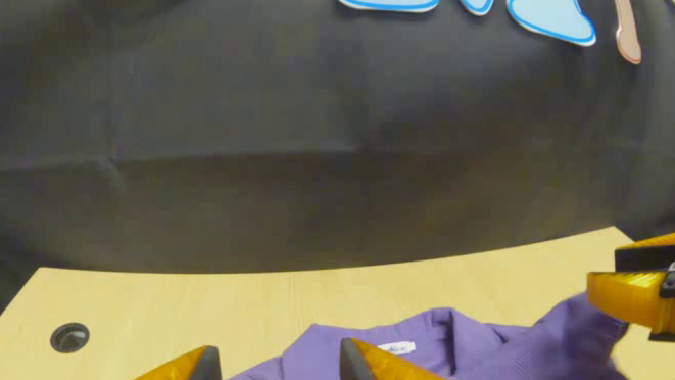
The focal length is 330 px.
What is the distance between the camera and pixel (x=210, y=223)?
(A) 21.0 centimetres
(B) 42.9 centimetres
(B) 42.9 centimetres
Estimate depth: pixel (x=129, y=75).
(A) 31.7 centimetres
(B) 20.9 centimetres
(A) 31.7 centimetres
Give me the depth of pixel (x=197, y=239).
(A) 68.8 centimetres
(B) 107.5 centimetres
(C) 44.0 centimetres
(C) 44.0 centimetres
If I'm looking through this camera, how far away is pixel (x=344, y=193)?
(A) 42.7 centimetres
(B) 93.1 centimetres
(A) 42.7 centimetres
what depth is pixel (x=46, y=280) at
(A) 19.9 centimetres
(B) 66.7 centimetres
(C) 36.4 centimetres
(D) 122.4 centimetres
(C) 36.4 centimetres
